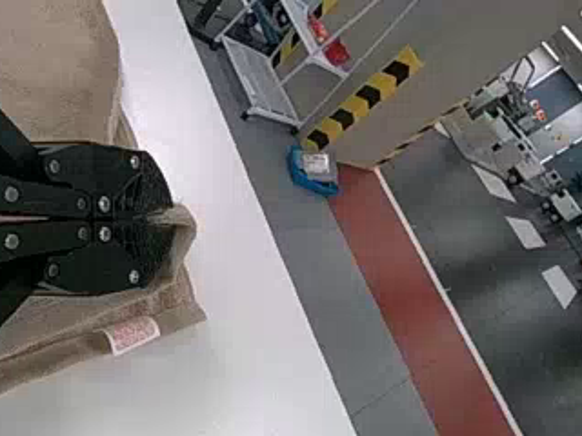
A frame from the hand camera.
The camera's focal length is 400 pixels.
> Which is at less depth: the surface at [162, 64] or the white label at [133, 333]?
The white label at [133, 333].
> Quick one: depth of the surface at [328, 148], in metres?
Roughly 2.355 metres.
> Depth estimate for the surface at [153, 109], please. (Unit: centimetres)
Roughly 36.1 centimetres.
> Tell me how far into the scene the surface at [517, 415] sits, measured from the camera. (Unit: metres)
Roughly 2.472 metres.
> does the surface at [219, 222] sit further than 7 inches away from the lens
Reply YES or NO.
YES.
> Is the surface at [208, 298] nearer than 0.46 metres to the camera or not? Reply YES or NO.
YES.
